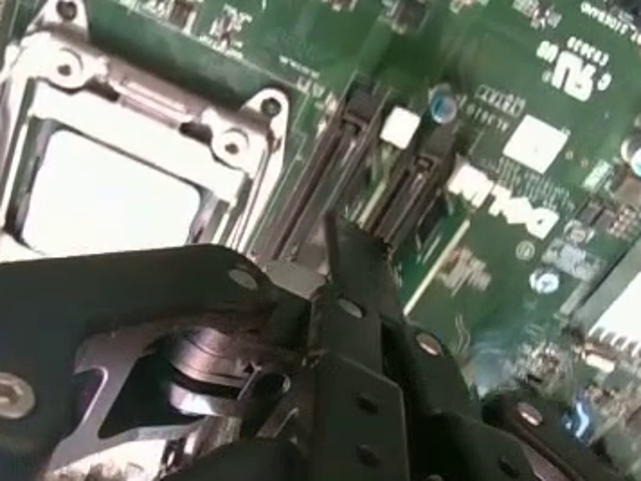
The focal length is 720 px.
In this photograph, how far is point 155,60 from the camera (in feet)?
0.609

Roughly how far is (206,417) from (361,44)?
4.27 inches

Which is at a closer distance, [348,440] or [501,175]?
[348,440]

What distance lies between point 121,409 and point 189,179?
10.0cm

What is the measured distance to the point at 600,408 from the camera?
9.18 inches

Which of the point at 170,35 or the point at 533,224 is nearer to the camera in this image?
the point at 170,35

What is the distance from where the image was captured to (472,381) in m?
0.228

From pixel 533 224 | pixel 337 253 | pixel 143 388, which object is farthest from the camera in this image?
pixel 533 224

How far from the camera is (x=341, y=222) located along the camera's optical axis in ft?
0.540

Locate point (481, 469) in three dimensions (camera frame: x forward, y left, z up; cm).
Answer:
(9.3, -2.1, -3.0)

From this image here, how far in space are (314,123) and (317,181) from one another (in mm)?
16

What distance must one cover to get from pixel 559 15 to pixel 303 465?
0.138 metres

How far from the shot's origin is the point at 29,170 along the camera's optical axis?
197 mm

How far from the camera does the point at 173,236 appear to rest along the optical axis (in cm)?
20.2

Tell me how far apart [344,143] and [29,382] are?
12.8 cm

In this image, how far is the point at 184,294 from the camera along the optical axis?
0.107m

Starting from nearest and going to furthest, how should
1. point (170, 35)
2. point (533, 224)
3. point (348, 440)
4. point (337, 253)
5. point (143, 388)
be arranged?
point (348, 440), point (143, 388), point (337, 253), point (170, 35), point (533, 224)

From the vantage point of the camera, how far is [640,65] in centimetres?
18.2

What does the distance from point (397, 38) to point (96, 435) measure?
4.90 inches

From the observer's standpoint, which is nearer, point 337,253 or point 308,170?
point 337,253

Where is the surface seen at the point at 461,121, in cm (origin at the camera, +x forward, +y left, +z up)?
(19.0, -3.7, 3.1)

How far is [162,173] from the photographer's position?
0.636 ft

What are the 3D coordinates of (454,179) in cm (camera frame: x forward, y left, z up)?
(17.8, -3.3, 1.5)
